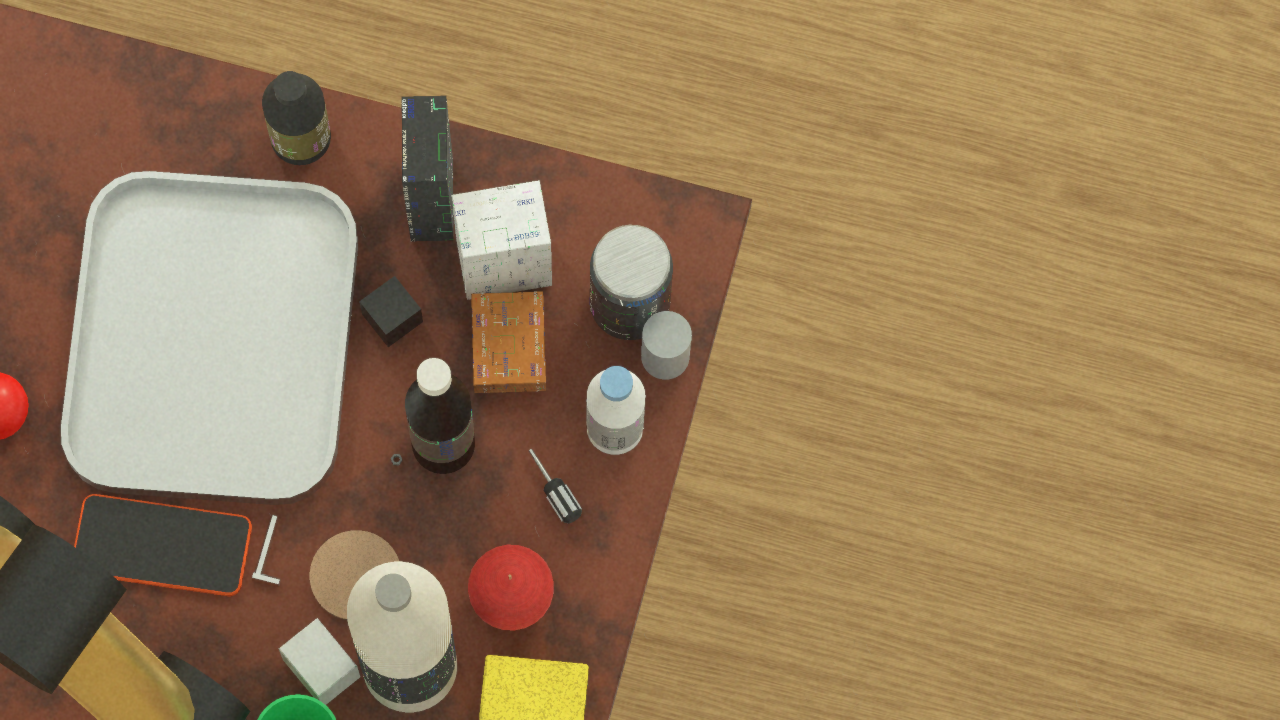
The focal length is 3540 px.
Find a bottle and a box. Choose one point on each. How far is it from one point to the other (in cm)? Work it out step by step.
Bottle: at (615, 410), depth ≈ 323.1 cm
Box: at (503, 239), depth ≈ 327.2 cm
Gap across the image ≈ 18.9 cm
Depth gap = 327.2 - 323.1 = 4.1 cm
Straight-line distance = √(gap across the image² + depth gap²) = √(18.9² + 4.1²) = 19.3 cm
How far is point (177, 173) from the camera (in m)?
3.396
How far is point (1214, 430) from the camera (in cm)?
421.5
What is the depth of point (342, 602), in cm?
329.9
